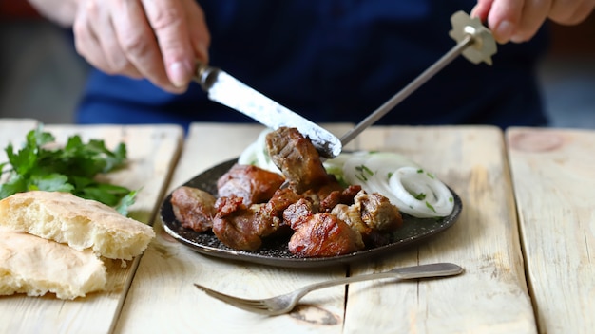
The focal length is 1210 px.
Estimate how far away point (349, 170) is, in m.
1.00
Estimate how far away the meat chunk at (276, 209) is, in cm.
93.1
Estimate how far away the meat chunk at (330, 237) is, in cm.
89.6
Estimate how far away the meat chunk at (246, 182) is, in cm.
98.0
